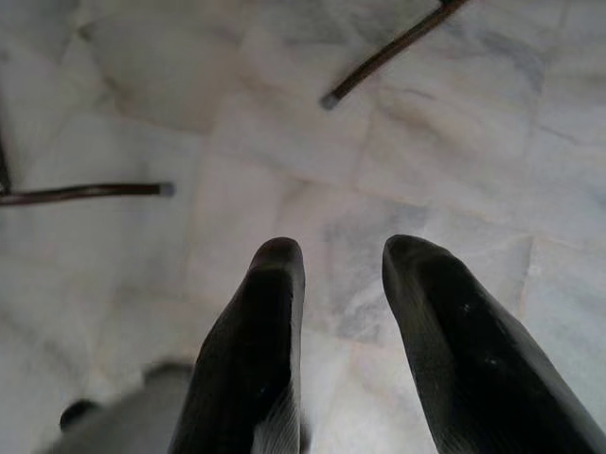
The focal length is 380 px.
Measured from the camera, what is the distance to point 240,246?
67.8 cm

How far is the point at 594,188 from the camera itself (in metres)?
0.669

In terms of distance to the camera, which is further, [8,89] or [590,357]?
[8,89]

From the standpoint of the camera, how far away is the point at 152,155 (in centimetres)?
80.2

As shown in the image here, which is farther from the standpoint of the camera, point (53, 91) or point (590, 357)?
point (53, 91)

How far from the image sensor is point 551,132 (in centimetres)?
70.1

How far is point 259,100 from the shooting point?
790 mm

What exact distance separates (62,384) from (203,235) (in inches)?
13.59

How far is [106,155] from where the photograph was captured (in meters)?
0.816

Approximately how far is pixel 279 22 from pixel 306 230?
48.4 centimetres

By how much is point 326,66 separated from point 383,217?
33.5cm

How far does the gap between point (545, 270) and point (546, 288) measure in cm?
2.9

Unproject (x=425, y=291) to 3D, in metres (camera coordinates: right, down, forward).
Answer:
(0.023, 0.013, 0.071)

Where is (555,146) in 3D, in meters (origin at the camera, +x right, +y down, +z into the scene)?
(0.464, -0.140, 0.692)

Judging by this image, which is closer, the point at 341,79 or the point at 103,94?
the point at 341,79

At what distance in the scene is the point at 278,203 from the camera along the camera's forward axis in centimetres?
69.2

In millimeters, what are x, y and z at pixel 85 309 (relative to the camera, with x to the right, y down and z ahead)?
(-391, 158, 683)

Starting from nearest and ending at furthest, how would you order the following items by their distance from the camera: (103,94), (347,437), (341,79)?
(347,437) → (341,79) → (103,94)

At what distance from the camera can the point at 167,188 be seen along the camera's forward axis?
74.4cm

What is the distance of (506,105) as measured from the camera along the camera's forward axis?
28.28 inches

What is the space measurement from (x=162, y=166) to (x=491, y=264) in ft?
2.161

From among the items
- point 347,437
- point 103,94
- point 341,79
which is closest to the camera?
point 347,437

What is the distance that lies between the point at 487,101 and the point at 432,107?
0.355 feet
